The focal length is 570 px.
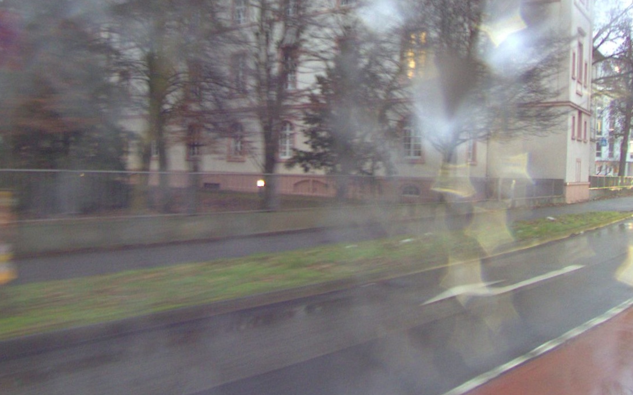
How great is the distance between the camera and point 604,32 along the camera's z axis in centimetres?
3595

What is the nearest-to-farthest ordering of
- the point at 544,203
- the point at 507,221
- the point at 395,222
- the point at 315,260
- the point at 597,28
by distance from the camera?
the point at 315,260 < the point at 395,222 < the point at 507,221 < the point at 544,203 < the point at 597,28

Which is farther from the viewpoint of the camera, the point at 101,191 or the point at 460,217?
the point at 460,217

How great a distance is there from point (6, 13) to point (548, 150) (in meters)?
27.9

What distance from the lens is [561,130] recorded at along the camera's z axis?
2877 centimetres

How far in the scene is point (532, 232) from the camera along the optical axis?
14.1 metres

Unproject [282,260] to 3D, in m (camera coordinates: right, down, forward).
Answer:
(-0.55, 0.93, 8.92)

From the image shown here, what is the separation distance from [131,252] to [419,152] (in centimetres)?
2103

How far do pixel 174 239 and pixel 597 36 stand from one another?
99.2ft

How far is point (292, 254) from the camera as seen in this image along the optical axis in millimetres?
9554

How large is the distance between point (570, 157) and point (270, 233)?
69.7 ft

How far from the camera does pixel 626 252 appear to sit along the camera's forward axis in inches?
475

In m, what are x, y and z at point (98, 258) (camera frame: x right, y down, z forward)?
(-3.39, 0.92, 8.62)

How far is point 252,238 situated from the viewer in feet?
38.1

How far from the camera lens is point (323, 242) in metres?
10.7

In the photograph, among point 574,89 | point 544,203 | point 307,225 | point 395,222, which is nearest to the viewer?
point 307,225

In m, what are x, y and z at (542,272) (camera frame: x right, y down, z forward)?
(3.44, 1.11, 9.26)

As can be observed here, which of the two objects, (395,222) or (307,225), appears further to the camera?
(395,222)

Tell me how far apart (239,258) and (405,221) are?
26.5ft

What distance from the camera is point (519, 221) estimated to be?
16979 mm

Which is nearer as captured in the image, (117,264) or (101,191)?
(117,264)

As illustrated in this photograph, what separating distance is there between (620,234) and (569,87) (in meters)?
14.6

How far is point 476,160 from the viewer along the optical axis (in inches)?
1135
